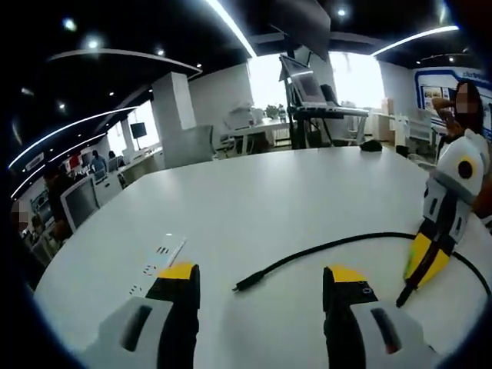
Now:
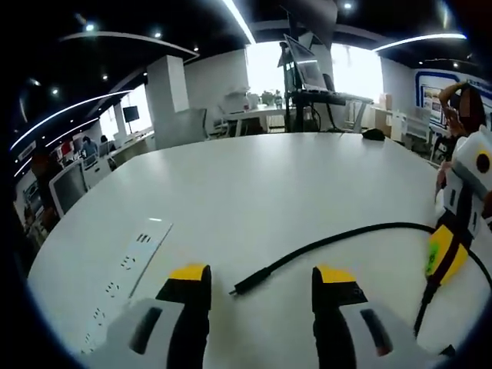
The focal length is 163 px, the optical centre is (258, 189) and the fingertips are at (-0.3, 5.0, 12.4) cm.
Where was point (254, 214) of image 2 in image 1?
[258, 228]
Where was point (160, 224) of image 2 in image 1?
[175, 238]
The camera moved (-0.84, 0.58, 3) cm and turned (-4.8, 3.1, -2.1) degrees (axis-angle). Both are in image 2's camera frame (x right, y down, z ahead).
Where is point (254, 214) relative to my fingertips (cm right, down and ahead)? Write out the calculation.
Match in image 1: (258, 228)
Lens distortion: small
Without the rotation = (258, 228) rotated by (4.8, -3.1, 2.1) degrees = (248, 214)
Parallax in x = 248 − 254 = -6 px, too small to triangulate
Estimated depth ≈ 19.4 cm
Right of the camera = (x − centre x) × depth ÷ focal length = (254 − 258) × 19.4 ÷ 163 = -0.5 cm
Down from the camera = (y − centre y) × depth ÷ focal length = (214 − 189) × 19.4 ÷ 163 = 3.0 cm
From the fingertips = (right, down, depth) − fingertips = (-0.5, 3.0, 19.4) − (-0.3, 5.0, 12.4) = (-0.2, -2.0, 7.0) cm
Between the fingers? no
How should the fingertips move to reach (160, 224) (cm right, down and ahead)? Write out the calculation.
Match in image 1: (175, 238)
Lens distortion: too large to triangulate
Estimated depth ≈ 19.4 cm
Right of the camera ≈ -13.7 cm
Down from the camera ≈ 4.8 cm
From the fingertips = (right, down, depth) − fingertips = (-13.7, 4.8, 19.4) − (-0.3, 5.0, 12.4) = (-13.4, -0.2, 7.0) cm
Between the fingers? no
